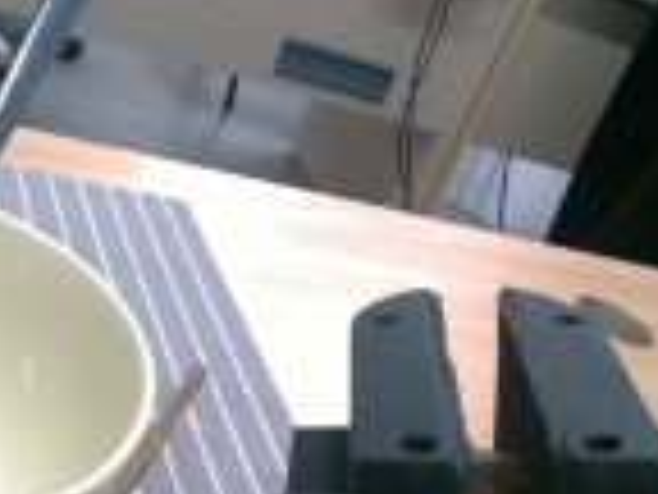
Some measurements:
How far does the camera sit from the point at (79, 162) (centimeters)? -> 45.1 centimeters, roughly.
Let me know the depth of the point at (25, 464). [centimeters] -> Roughly 23.3 centimeters.
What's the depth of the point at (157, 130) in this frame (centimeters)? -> About 216.8 centimeters.
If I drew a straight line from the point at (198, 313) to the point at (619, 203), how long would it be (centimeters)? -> Straight line: 133.7 centimeters.
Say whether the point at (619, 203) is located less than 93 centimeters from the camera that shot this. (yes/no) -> No.
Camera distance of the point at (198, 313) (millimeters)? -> About 376 millimeters.
